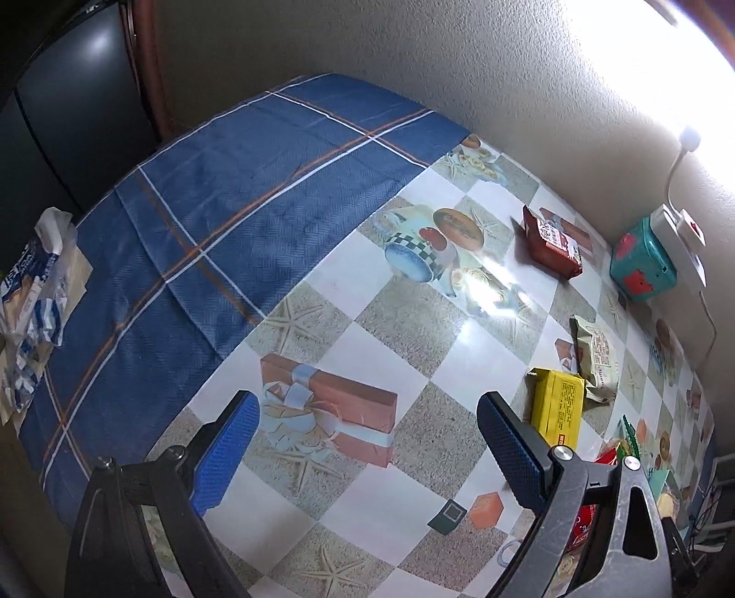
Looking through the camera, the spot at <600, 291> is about 9.7 inches away.
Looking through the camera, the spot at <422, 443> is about 6.6 inches away.
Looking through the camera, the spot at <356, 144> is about 10.5 inches away.
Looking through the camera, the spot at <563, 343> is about 8.4 inches away.
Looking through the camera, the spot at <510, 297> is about 8.7 inches away.
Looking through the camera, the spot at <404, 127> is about 11.6 inches away.
